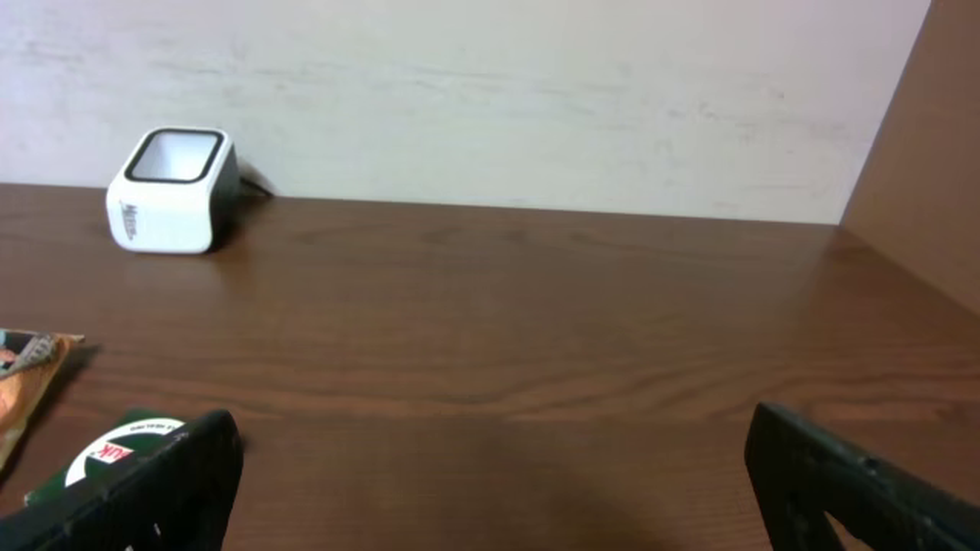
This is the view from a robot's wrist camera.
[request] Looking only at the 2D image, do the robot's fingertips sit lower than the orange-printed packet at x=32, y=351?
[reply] yes
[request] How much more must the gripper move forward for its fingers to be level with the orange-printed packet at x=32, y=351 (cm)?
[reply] 17.1 centimeters
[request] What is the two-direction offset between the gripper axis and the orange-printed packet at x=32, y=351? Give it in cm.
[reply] left by 26.8 centimeters and down by 9.1 centimeters
